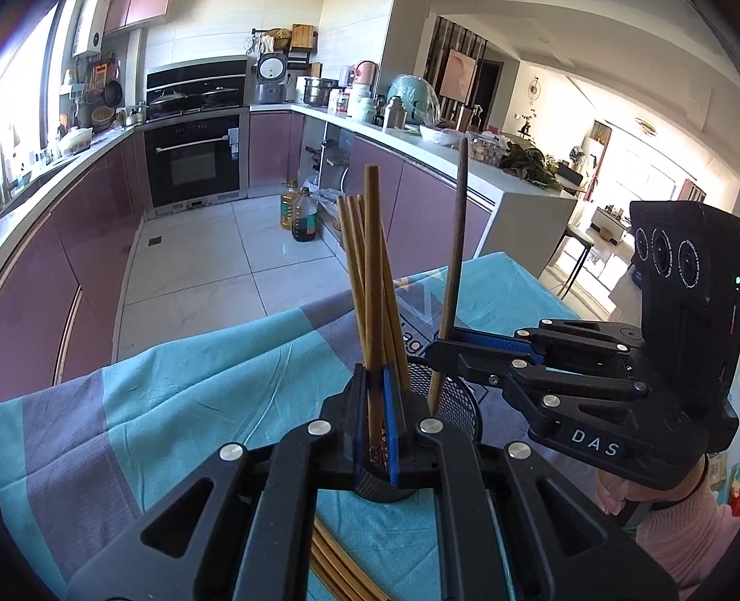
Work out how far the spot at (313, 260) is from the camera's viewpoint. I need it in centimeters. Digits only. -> 156.6
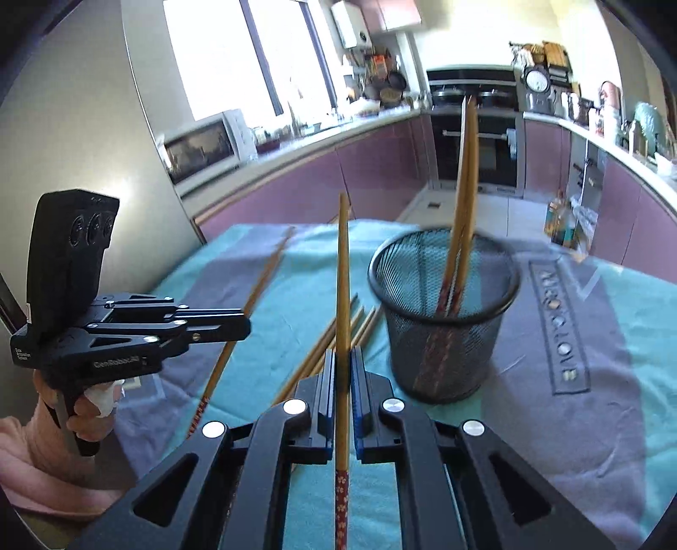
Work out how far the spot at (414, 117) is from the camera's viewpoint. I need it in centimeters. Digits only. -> 166.1
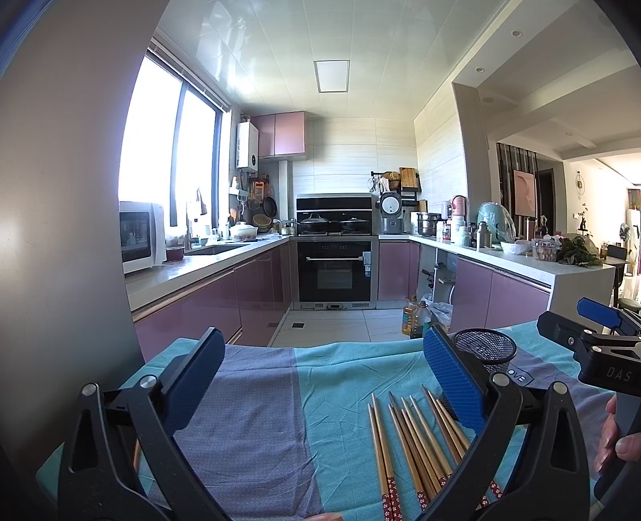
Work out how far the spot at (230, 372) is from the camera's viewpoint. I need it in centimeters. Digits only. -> 32.2
